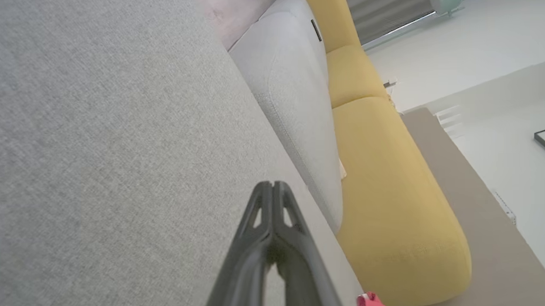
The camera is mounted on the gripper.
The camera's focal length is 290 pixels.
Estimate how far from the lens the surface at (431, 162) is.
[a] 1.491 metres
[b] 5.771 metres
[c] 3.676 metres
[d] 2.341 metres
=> [a]
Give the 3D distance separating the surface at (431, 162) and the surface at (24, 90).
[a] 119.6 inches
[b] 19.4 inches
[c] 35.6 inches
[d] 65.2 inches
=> [d]
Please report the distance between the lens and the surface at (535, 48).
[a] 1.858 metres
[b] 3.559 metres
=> [a]
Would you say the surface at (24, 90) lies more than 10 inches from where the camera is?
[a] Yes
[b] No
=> [b]
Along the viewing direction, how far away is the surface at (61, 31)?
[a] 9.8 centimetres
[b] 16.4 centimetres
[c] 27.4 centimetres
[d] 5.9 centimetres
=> [b]
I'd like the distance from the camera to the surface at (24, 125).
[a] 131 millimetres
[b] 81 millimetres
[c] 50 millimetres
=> [a]
